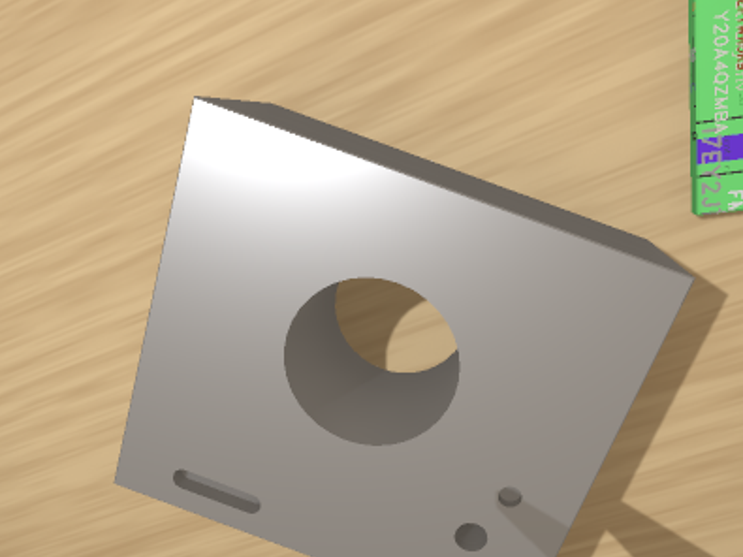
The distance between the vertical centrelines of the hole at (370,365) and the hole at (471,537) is 61 millimeters.
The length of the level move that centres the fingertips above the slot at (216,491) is 88 millimeters.
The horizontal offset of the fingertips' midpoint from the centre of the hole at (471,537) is 54 millimeters.
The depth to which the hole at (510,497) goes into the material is 3 millimeters.
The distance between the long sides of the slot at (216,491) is 7 millimeters.
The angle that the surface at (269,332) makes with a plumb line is 90°.
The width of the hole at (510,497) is 7 millimeters.
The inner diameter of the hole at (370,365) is 50 millimeters.
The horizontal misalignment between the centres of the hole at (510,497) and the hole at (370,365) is 56 millimeters.
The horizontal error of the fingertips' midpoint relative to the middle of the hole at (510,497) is 42 millimeters.
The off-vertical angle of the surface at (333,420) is 0°.
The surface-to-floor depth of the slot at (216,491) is 6 millimeters.
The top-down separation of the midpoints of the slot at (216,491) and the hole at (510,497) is 89 millimeters.
